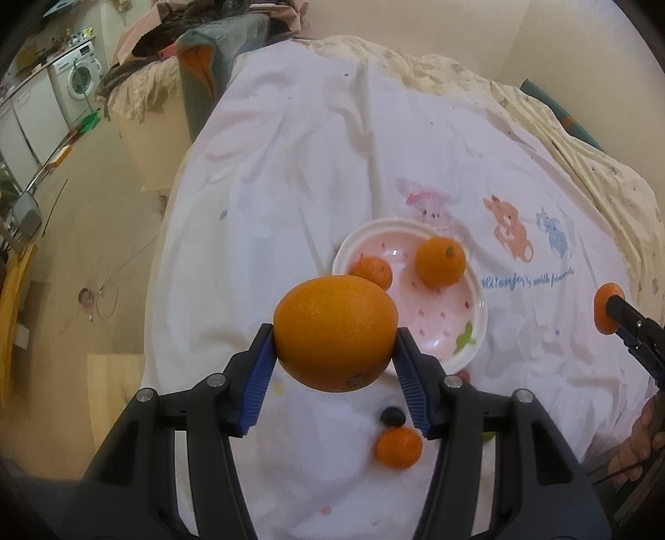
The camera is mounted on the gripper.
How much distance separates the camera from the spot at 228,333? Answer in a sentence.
By my estimate, the spot at 228,333 is 0.201 meters from the camera.

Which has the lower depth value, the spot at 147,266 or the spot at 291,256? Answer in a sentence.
Of the spot at 147,266 and the spot at 291,256, nearest the camera position is the spot at 291,256.

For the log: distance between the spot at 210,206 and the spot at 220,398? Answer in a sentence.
As the crow flies, the spot at 210,206 to the spot at 220,398 is 0.249 meters.

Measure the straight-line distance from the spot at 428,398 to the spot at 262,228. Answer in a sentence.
The vector from the spot at 428,398 to the spot at 262,228 has a length of 0.243 meters.

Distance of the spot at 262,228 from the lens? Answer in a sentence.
The spot at 262,228 lies at roughly 0.270 meters from the camera.

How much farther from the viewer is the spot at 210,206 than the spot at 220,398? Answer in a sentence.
From the camera, the spot at 210,206 is more distant than the spot at 220,398 by 0.196 meters.

